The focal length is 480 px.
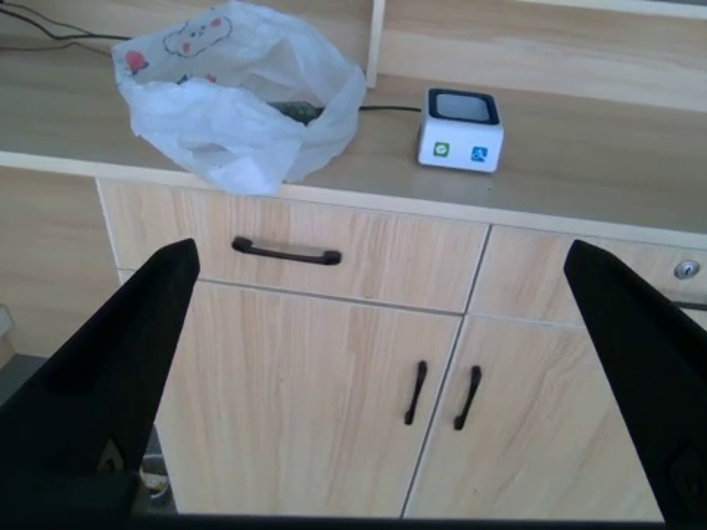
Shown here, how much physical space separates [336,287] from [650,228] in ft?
1.125

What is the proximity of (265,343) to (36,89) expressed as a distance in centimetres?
49.0

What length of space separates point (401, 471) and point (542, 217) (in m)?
0.496

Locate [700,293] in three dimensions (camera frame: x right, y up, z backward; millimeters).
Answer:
(390, -32, -546)

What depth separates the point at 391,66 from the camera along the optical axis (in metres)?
0.886

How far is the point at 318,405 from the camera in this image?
71.7 centimetres

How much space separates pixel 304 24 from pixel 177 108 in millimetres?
250

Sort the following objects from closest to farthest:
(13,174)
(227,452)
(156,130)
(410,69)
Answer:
(156,130) → (227,452) → (410,69) → (13,174)

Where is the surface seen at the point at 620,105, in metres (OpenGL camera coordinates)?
(0.472, 0.280, -0.865)

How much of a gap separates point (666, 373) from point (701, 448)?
0.014 metres

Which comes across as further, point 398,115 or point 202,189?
point 398,115

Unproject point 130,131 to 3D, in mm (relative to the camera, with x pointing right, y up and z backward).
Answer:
(-270, 161, -597)

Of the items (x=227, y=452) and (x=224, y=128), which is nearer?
(x=224, y=128)

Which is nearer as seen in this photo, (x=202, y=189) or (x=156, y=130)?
(x=156, y=130)

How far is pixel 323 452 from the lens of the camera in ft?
2.573

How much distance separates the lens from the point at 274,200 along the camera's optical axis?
528 millimetres

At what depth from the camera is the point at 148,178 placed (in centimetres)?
52.5

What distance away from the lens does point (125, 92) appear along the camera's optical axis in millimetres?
472

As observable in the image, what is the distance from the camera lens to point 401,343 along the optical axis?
0.628m

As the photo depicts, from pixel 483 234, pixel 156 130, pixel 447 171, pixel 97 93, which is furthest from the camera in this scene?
pixel 97 93

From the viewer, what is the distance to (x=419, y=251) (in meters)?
0.546

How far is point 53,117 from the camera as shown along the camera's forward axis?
2.018 ft

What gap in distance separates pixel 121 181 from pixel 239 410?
0.386 metres
